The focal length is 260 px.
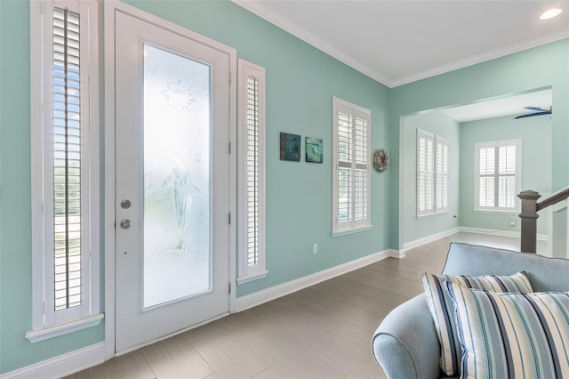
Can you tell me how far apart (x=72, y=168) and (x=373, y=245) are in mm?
3846

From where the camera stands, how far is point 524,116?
15.5ft

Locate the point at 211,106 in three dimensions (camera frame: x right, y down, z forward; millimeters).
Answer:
(-626, -709, 2201)

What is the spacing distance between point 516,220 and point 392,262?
416cm

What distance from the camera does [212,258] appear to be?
2225mm

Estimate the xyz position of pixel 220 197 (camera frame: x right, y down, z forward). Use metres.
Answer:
(-0.56, 0.07, 2.27)

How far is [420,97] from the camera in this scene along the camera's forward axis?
13.2 feet

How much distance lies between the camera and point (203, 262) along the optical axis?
7.19 feet

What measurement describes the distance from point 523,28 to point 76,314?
4.84 metres

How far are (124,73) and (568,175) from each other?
174 inches

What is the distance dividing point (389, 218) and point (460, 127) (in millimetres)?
4359

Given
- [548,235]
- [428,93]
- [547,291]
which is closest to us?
[547,291]

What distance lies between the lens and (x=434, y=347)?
3.25 ft

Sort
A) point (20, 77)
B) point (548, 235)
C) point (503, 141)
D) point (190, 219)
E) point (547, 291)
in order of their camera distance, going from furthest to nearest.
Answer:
point (503, 141)
point (548, 235)
point (190, 219)
point (20, 77)
point (547, 291)

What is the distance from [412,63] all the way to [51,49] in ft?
13.0

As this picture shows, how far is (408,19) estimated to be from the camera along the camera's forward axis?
8.77 feet

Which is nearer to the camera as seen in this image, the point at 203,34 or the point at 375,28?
the point at 203,34

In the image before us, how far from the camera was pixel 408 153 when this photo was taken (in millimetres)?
4906

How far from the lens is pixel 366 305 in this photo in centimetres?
258

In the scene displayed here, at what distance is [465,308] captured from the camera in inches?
38.4

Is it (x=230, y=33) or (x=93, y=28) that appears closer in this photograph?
(x=93, y=28)

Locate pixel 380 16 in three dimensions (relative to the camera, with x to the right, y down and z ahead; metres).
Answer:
(0.97, -1.76, 2.63)

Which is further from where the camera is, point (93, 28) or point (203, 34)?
point (203, 34)
